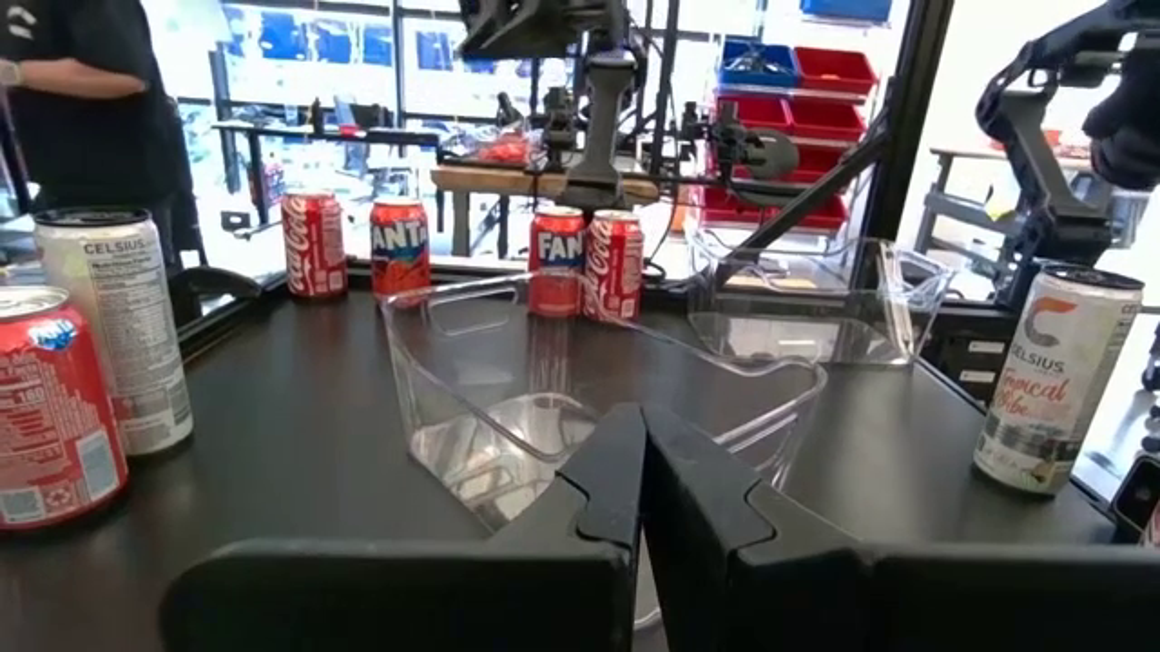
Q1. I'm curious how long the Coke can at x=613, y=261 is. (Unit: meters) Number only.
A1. 0.122

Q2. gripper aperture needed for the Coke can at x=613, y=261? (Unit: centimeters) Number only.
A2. 6.4

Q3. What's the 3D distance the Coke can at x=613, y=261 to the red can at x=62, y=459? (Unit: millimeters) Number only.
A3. 493

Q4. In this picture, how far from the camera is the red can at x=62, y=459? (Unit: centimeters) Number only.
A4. 31.0

